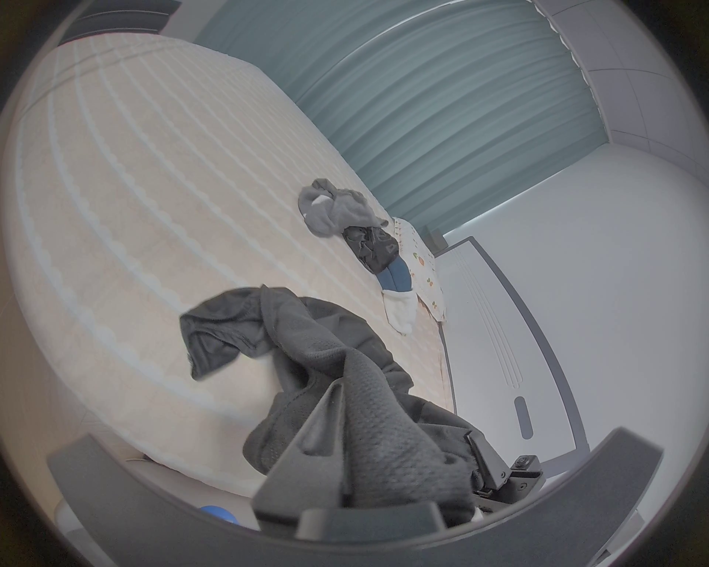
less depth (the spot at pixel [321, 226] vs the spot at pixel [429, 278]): The spot at pixel [321, 226].
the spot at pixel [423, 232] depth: 173.2 cm.
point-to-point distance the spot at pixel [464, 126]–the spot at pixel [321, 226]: 155.1 cm.
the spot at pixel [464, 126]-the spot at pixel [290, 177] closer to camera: The spot at pixel [290, 177].
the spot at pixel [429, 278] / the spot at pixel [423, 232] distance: 100.1 cm.
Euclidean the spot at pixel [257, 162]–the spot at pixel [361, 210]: 28.9 cm.
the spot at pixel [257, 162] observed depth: 38.1 cm.
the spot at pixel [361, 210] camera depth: 49.0 cm.
